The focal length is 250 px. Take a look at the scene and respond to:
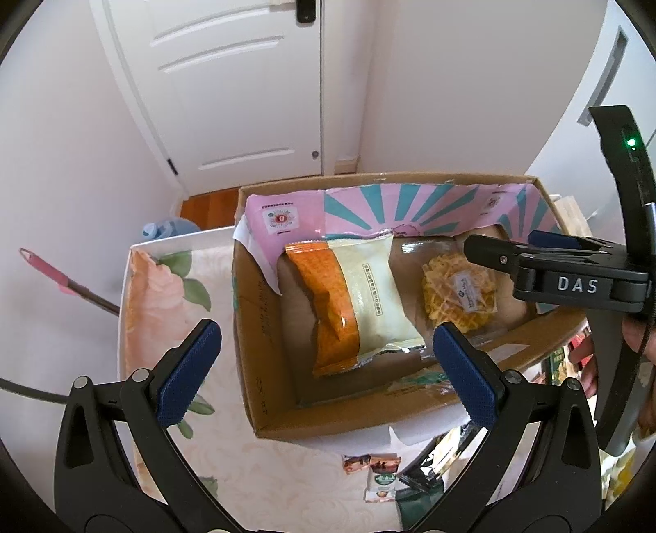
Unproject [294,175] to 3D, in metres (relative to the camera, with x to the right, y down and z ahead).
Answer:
(-0.177, -0.398, 1.301)

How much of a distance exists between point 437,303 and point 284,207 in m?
0.17

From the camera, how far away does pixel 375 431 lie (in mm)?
129

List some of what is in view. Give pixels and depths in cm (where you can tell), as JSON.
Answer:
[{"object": "floral tablecloth", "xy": [164, 294], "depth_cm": 24.6}, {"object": "pink-handled stick", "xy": [53, 274]}, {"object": "blue bottle", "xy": [164, 227], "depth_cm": 64.6}, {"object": "open cardboard box", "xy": [263, 369], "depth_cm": 14.6}]

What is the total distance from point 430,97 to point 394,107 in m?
0.23

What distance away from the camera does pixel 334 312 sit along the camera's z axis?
0.19 m

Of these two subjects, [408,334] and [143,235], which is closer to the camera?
[408,334]

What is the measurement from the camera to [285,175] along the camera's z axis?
1.29 m

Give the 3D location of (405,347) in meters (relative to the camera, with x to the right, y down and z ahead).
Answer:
(0.070, 0.088, 0.209)

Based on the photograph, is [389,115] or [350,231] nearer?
[350,231]

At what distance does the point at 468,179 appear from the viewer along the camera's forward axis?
0.659 ft

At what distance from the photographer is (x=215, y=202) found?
1.23 m

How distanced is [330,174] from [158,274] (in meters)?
1.17

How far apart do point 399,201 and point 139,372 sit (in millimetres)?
219

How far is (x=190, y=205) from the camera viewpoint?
122.4 centimetres

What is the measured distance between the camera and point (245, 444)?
0.18 m

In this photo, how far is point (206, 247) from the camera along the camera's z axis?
0.26 meters

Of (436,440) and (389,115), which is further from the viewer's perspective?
(389,115)
